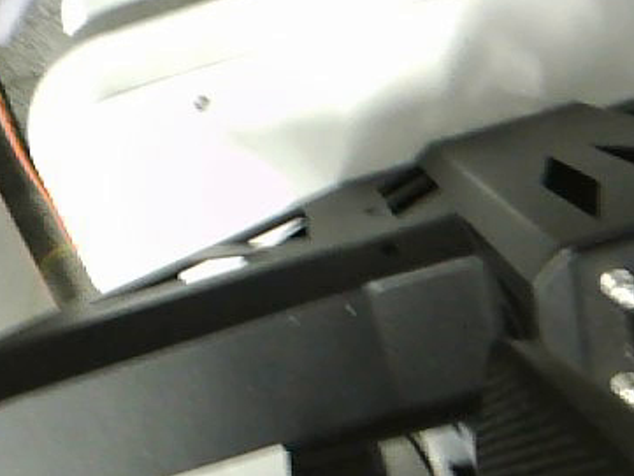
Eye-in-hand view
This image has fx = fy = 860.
[INFO] pixel (580, 434)-to-pixel (313, 204) depth gap: 31.7 centimeters
[INFO] pixel (171, 46) depth from viewpoint: 39.3 centimeters
[INFO] pixel (355, 195) depth from viewpoint: 40.5 centimeters
